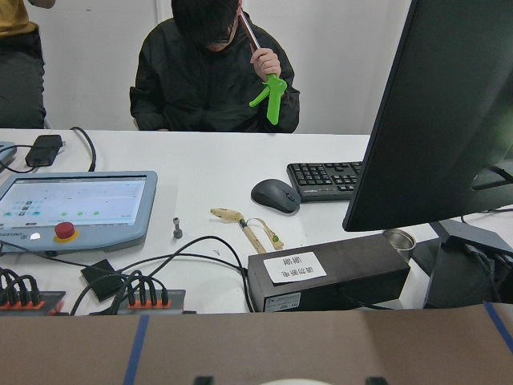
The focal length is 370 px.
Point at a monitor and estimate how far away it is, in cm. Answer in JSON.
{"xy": [438, 156], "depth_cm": 44.7}
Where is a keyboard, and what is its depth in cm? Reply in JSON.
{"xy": [319, 182], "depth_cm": 81.5}
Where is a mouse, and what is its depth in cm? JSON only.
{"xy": [273, 192], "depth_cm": 75.4}
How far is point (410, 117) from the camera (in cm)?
39.7
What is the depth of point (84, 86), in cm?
213.2
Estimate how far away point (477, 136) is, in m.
0.45
